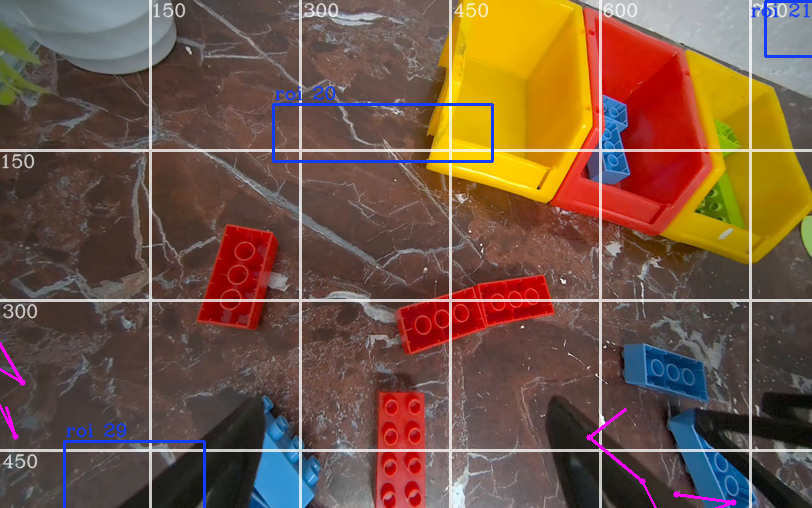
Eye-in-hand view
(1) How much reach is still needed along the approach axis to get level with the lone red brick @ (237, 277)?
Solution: 110 mm
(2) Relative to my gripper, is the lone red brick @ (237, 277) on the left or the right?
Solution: left
